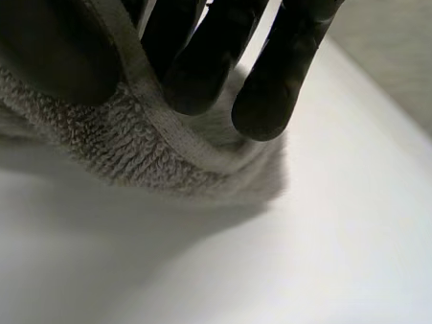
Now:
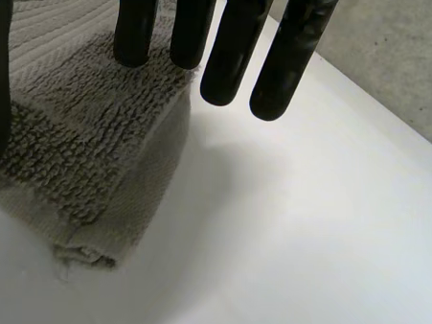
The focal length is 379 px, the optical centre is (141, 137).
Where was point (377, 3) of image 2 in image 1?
out of view
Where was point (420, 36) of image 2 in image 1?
out of view
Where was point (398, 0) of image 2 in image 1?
out of view
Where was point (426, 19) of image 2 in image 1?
out of view
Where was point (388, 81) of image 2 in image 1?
out of view
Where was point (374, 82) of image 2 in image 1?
out of view
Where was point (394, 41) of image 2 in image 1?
out of view
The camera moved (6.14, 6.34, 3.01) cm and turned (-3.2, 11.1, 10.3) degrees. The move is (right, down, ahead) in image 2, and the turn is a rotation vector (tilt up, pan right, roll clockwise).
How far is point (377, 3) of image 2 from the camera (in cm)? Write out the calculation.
Same point in image 1: out of view, so can't triangulate
Estimated depth ≈ 50.3 cm
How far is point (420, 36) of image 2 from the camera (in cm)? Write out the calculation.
Same point in image 1: out of view, so can't triangulate
Estimated depth ≈ 47.5 cm
